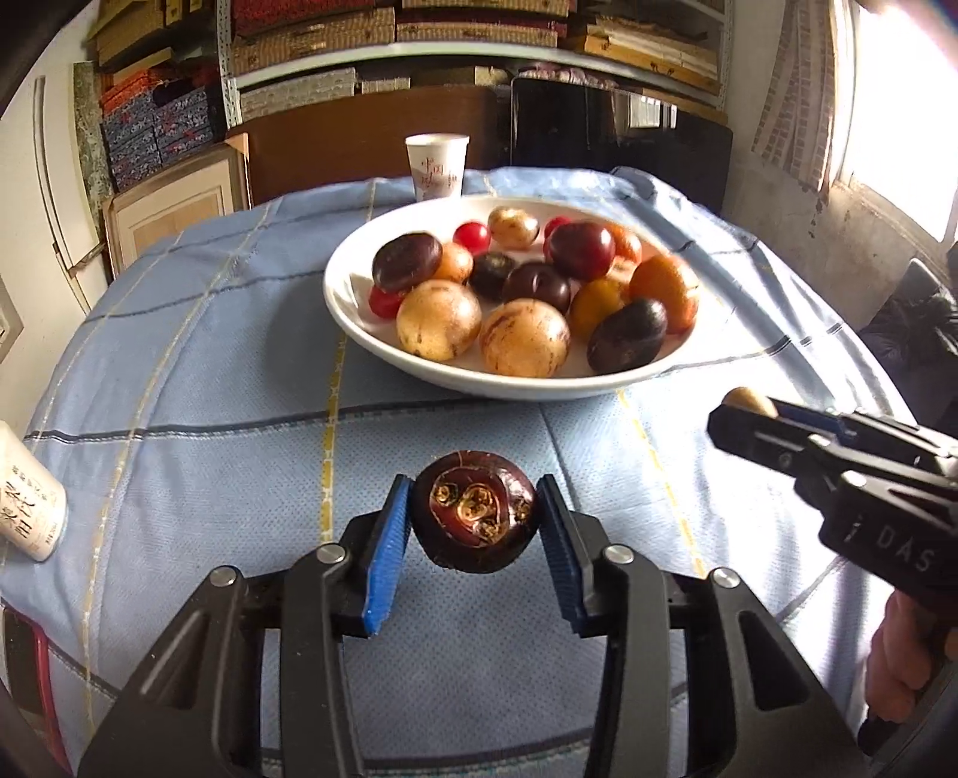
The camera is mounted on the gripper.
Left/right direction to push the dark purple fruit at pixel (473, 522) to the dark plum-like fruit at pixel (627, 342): right.
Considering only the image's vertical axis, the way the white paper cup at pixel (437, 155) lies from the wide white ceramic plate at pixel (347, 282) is up.
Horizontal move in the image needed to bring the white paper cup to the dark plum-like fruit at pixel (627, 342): right.
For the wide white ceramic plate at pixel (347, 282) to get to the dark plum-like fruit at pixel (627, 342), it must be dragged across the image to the right.
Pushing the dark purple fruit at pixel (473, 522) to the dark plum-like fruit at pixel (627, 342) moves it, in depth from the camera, farther
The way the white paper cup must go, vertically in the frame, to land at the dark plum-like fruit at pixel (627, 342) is down.
